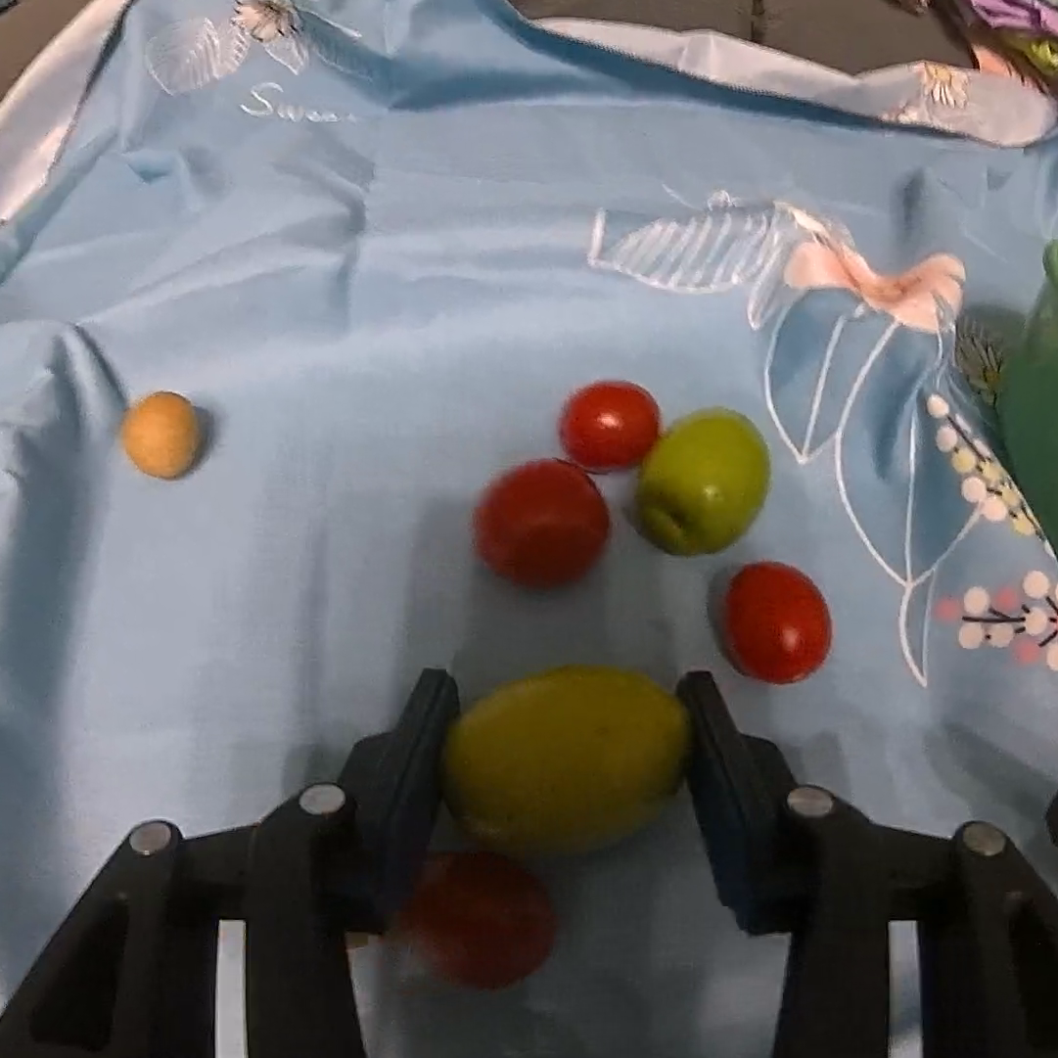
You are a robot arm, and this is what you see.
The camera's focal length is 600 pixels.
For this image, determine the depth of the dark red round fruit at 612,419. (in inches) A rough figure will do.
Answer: Estimated at 6 in.
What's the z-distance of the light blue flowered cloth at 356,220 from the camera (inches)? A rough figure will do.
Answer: Looks like 8 in.
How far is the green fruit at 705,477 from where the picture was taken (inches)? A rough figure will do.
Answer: I'd estimate 6 in.
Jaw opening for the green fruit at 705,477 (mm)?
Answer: About 31 mm, judging by the image.
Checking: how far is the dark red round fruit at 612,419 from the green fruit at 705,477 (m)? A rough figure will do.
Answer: Roughly 0.03 m.
